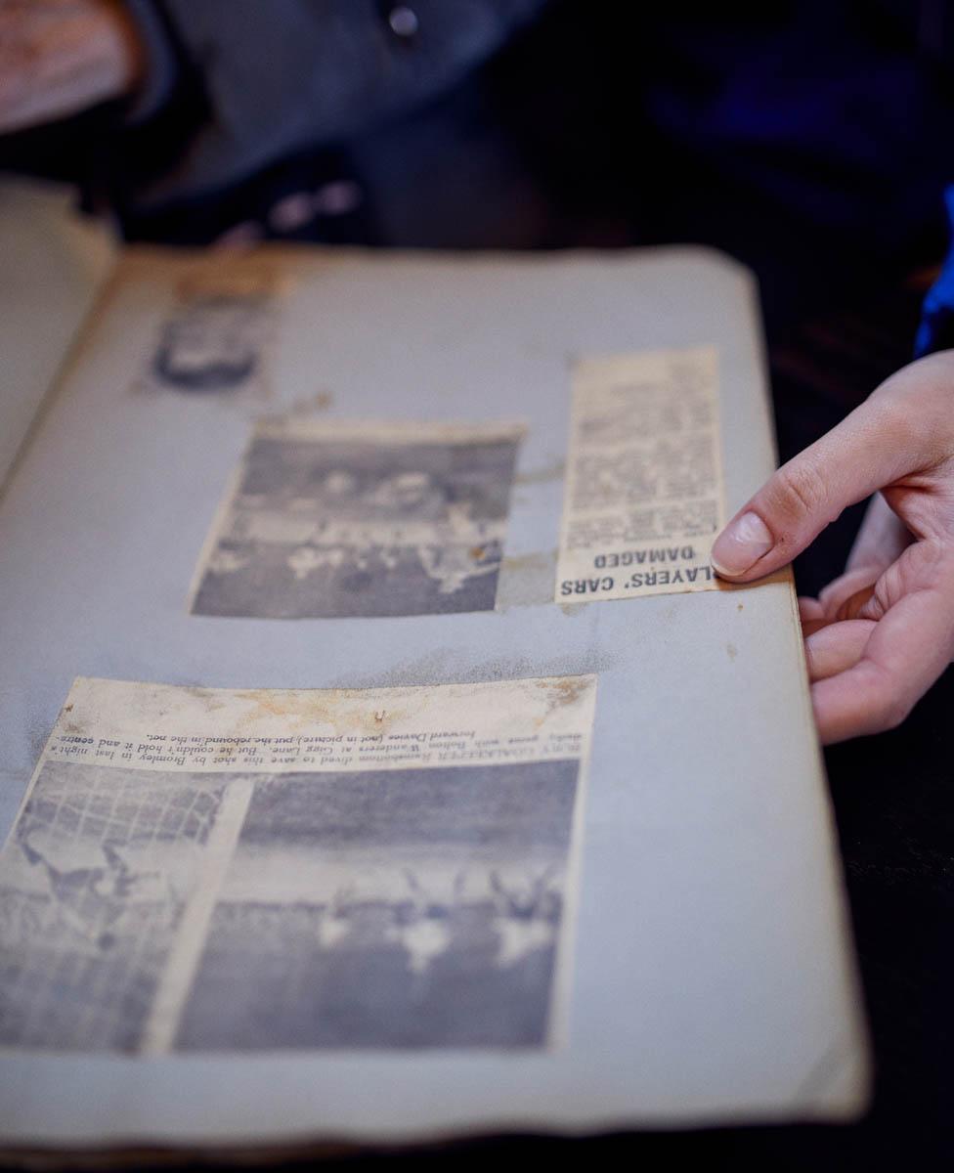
Which one is closer to the lens, the black and white photograph @ (390, 911) or the narrow newspaper column clipping @ (641, 475), in this image? Reply in plain English. Pretty sure it's the black and white photograph.
Which one is closer to the lens, pixel (888, 702) or pixel (809, 186), in this image? Reply in plain English. Pretty sure it's pixel (888, 702).
Which one is closer to the lens, pixel (366, 802) or pixel (268, 211), in this image? Reply in plain English. Pretty sure it's pixel (366, 802).
